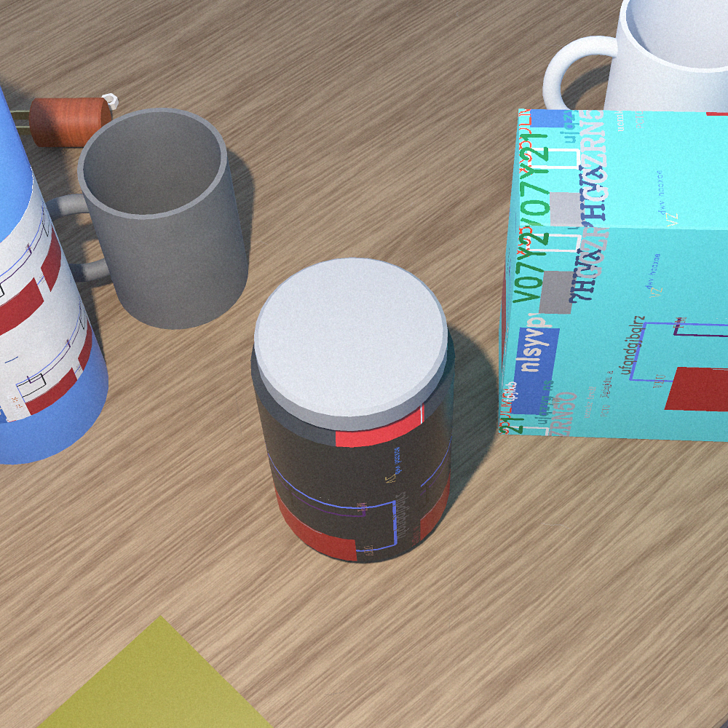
Quick check: how far is the jar at (356, 405) from the nut at (112, 100) in centimetres? Digits only.
=> 37.0
How far does the camera sit from the nut at (112, 100) in centimetres? Digits only.
=> 77.3
What is the Euclidean distance between point (206, 105) and the mug at (171, 247) in centimetres? Digits only.
=> 18.1
Please identify which of point (679, 447) and the plug at (63, 120) is nearest the camera.
=> point (679, 447)
I'd like to know which is nearer the camera: the jar at (356, 405) or the mug at (171, 247).
=> jar
Can you measure point (624, 376) to the plug at (63, 120) in centimetres? Digits only.
=> 36.5
What's the z-distance of point (624, 376) from the camera in centimetres? Digits only.
=> 58.1
